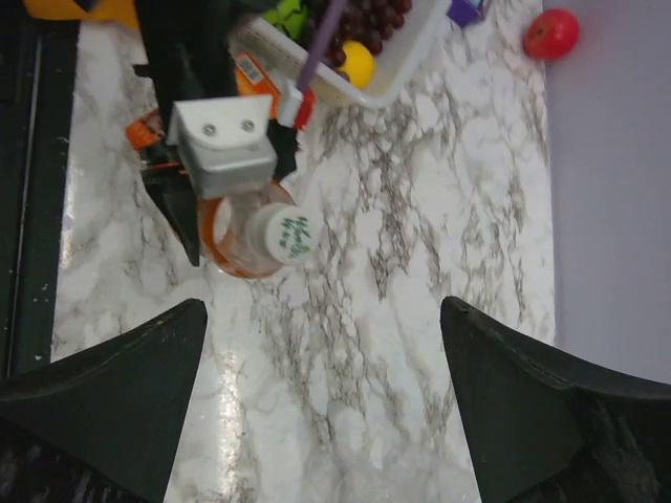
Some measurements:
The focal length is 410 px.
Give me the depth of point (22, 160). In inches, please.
The depth is 16.7 in.

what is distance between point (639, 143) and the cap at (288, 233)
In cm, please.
Roughly 60.1 cm in a straight line.

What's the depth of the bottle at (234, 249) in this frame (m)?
It's 0.233 m away.

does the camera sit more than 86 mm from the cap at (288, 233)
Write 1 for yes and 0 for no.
1

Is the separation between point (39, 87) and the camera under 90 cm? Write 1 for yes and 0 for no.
1

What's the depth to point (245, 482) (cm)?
Around 47.5 cm.

